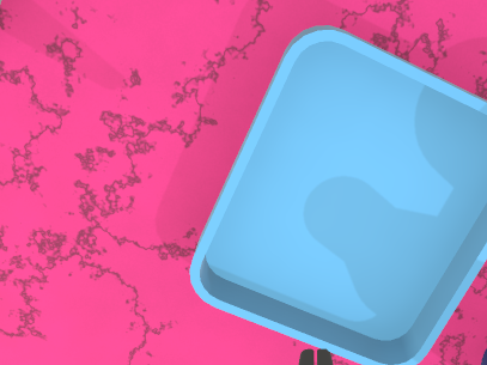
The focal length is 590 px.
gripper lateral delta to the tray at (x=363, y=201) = 2 cm right.
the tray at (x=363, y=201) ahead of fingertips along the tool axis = 9 cm.
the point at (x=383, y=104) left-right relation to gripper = Right.
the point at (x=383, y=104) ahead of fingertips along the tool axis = 9 cm.
